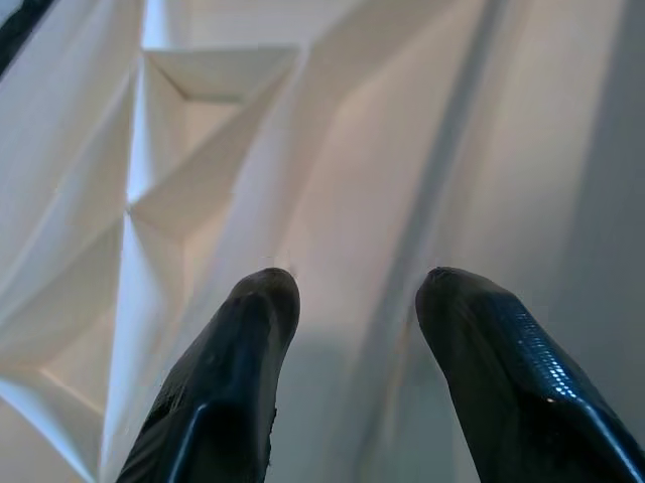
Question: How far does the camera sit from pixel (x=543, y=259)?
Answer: Approximately 4.1 inches.

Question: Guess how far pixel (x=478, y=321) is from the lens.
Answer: Approximately 2.8 inches.

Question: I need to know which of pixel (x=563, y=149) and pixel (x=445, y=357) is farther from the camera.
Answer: Pixel (x=563, y=149).

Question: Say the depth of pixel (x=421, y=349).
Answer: Approximately 4.0 inches.

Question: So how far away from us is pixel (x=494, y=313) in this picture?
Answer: Approximately 2.7 inches.

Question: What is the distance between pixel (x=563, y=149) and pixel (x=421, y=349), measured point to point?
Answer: Approximately 2.7 inches.

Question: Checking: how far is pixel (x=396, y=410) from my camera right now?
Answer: Approximately 3.9 inches.

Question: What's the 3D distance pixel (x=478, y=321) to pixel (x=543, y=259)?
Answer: Approximately 1.8 inches.

